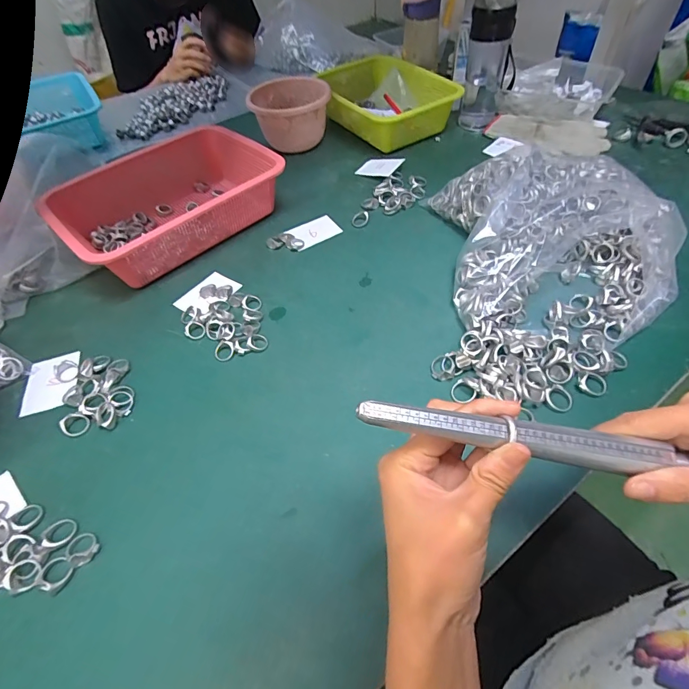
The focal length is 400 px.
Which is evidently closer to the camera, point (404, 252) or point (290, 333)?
point (290, 333)

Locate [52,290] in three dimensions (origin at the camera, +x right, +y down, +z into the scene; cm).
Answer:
(-41.5, -7.6, 57.3)

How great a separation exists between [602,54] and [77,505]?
120.0cm

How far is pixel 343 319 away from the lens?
48.6cm

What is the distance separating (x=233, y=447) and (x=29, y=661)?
203mm

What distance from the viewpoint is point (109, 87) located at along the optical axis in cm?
140.7

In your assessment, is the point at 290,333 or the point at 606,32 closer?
the point at 290,333

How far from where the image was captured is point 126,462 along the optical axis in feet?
1.272

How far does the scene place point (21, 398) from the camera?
17.75 inches

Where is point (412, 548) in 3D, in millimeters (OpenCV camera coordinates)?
(33, 100, 198)

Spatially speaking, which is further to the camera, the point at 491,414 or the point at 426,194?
the point at 426,194

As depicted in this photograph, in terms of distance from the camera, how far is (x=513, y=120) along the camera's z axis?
74.4 centimetres

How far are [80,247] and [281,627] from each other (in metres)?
0.458

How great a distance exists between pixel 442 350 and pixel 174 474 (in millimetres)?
298

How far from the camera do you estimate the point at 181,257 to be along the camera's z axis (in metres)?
0.581

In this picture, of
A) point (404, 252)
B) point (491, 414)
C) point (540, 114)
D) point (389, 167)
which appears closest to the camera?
point (491, 414)

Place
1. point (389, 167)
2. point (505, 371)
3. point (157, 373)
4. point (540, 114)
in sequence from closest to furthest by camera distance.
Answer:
point (505, 371) → point (157, 373) → point (389, 167) → point (540, 114)

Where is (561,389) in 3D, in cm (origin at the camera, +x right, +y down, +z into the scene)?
(21.0, 4.3, 39.0)

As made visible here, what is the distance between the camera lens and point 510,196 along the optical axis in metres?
0.509

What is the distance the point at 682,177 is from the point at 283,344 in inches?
25.62

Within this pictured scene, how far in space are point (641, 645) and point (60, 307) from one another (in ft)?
2.138

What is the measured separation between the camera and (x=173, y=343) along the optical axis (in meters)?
0.482

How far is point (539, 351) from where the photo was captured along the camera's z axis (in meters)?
0.415
